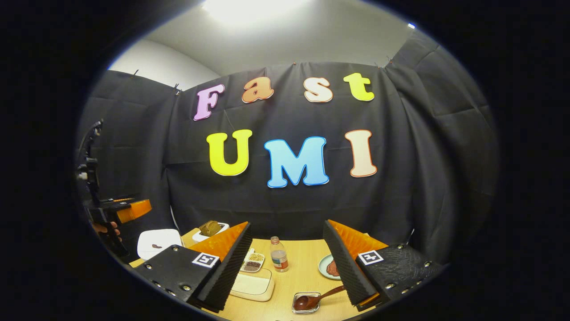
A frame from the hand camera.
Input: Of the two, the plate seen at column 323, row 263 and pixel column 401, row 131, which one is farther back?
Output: Pixel column 401, row 131
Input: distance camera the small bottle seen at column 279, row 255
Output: 0.418 m
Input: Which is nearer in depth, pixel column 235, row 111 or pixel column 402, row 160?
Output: Pixel column 402, row 160
